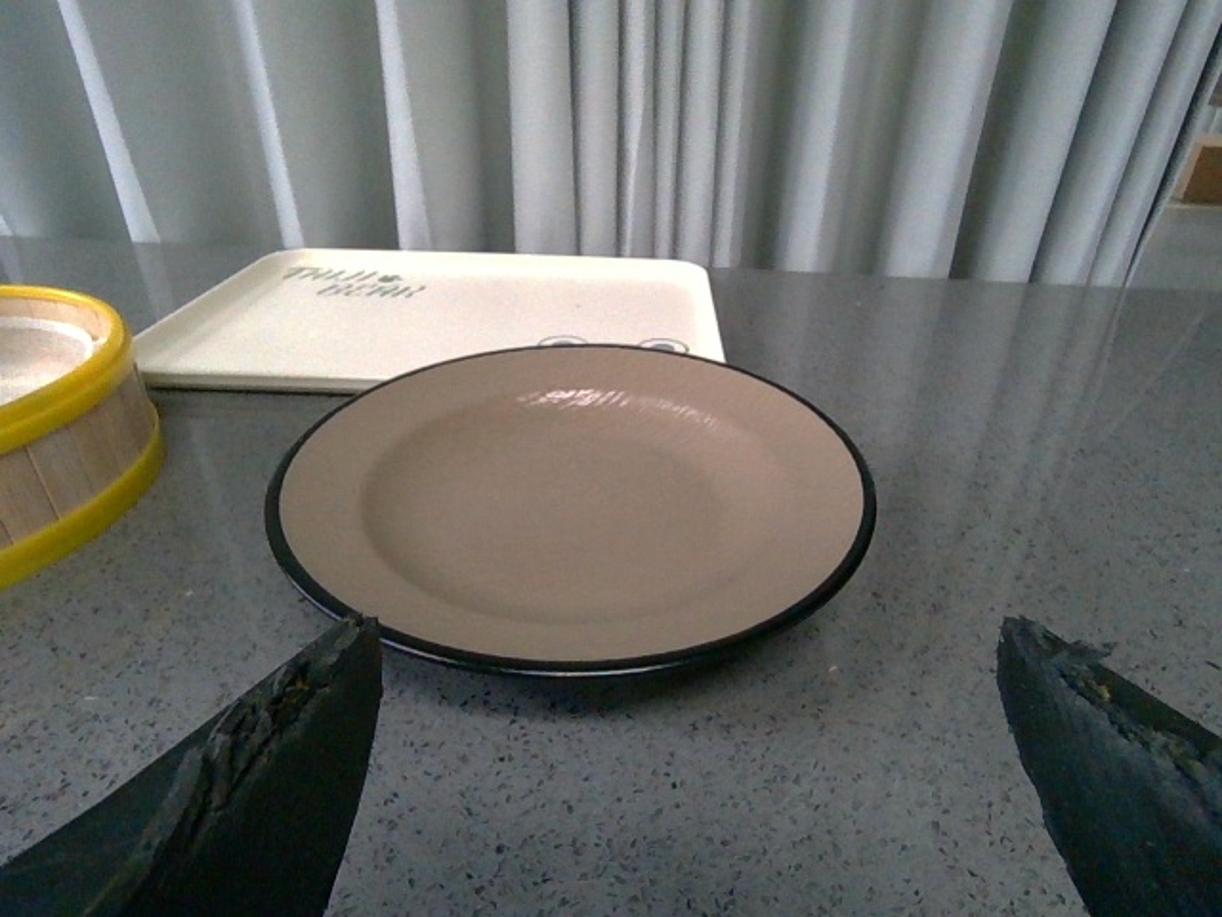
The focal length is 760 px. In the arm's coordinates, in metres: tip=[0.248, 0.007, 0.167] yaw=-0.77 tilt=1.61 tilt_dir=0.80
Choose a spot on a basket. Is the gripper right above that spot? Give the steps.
Basket: at (58, 449)
Going straight down, the gripper lands: below the picture
Offset right in the picture: about -0.233 m
Offset up in the picture: about 0.195 m
Picture right, in the arm's axes = (cos(yaw), sin(yaw)) = (cos(-0.77), sin(-0.77)) = (0.718, -0.696)
Picture up, in the arm's axes = (-sin(yaw), cos(yaw)) = (0.696, 0.718)
Move = offset right * picture right + offset up * picture up = -0.233 * (0.718, -0.696) + 0.195 * (0.696, 0.718) = (-0.032, 0.302) m
Goal = tip + move = (0.248, 0.007) + (-0.032, 0.302) = (0.216, 0.309) m
Length of the move = sqrt((-0.032)^2 + 0.302^2) = 0.304 m
Lined up (within 0.02 m)? 0.304 >= 0.02, so no
